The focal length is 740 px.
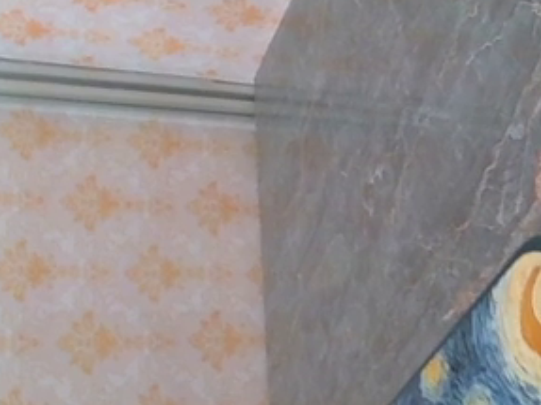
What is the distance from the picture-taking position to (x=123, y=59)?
0.771m

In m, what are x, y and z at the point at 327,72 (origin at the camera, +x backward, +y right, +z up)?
(-0.538, 0.042, 0.093)

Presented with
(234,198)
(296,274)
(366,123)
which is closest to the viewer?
(366,123)

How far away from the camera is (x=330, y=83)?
53.2 centimetres

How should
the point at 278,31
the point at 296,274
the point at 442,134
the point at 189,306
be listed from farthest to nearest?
the point at 189,306, the point at 278,31, the point at 296,274, the point at 442,134

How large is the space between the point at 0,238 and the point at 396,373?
474 mm

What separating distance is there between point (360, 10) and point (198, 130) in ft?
1.224

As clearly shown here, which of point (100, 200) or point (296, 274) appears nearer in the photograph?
point (296, 274)

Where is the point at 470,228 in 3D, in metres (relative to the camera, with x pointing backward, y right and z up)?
(-0.326, 0.091, -0.012)

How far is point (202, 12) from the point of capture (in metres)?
0.693

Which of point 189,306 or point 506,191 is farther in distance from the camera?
point 189,306

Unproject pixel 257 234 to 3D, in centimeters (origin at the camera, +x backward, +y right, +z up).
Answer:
(-80.2, -1.2, -3.5)

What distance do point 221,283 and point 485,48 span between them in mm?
499

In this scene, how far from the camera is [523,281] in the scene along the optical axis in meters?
0.156

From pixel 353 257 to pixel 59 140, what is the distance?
0.422 m

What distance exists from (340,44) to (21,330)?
1.359 ft

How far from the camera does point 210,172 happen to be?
2.660ft

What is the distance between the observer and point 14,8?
0.691m

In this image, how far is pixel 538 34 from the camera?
0.282 meters

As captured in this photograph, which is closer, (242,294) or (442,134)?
(442,134)

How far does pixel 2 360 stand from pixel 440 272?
0.491 metres

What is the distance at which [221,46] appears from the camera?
74.9cm

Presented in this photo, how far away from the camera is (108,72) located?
0.787 meters
